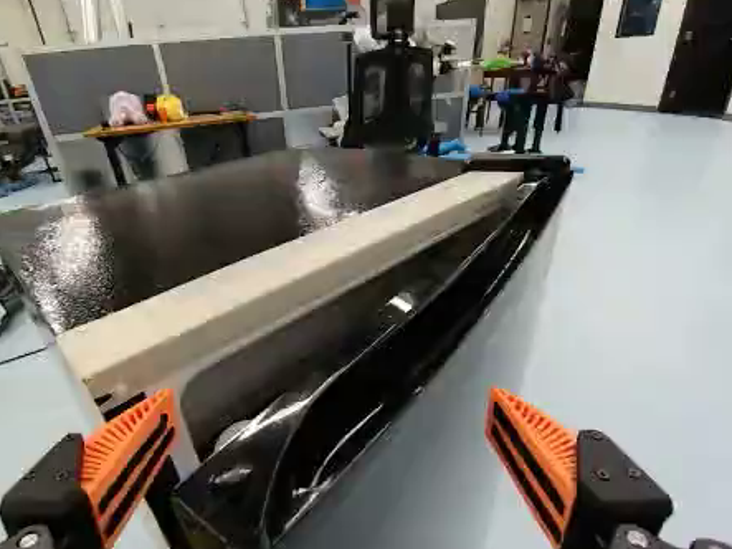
Which is the far one, the surface at [251, 141] or the pale strip at [298, 268]?
the surface at [251, 141]
Which is the far one, the surface at [93, 20] or the surface at [689, 351]?
the surface at [93, 20]
Which is the far one, the surface at [572, 233] or the surface at [632, 311]?
the surface at [572, 233]
